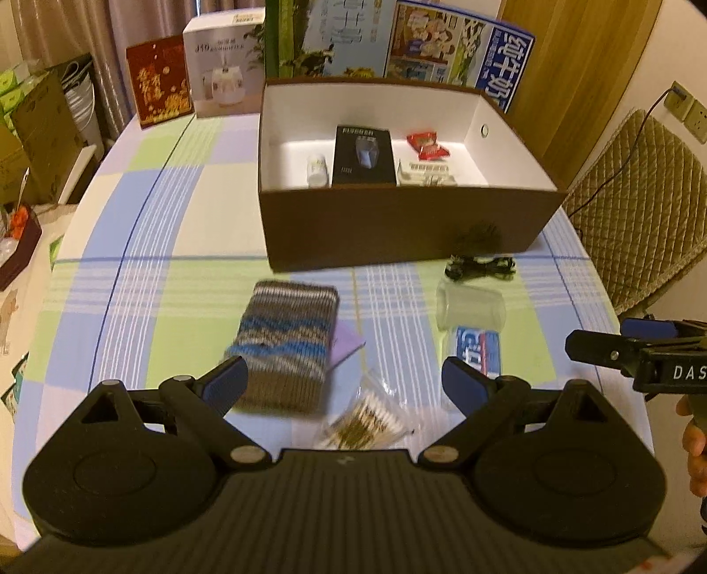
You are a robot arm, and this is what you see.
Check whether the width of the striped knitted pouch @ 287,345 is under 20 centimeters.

Yes.

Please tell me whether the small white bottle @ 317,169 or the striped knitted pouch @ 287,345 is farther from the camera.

small white bottle

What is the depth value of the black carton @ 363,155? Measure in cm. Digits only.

40.3

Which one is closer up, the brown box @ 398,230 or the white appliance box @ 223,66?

brown box

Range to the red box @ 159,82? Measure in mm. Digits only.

414

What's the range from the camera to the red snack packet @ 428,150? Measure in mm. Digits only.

463

